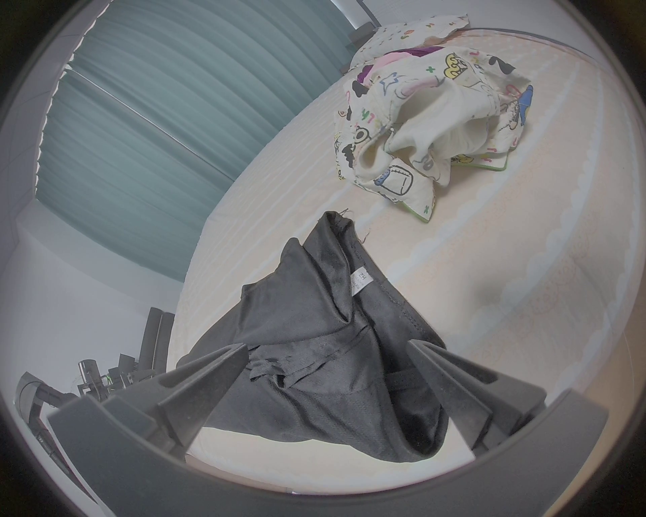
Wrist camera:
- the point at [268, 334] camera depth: 18.6 cm.
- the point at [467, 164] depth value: 13.5 cm.
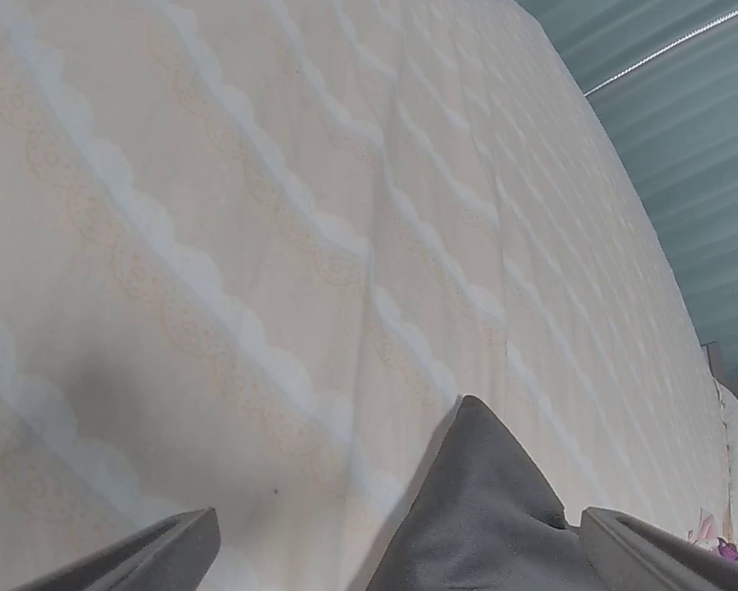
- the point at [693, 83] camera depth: 102.4 cm.
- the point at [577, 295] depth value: 40.6 cm.
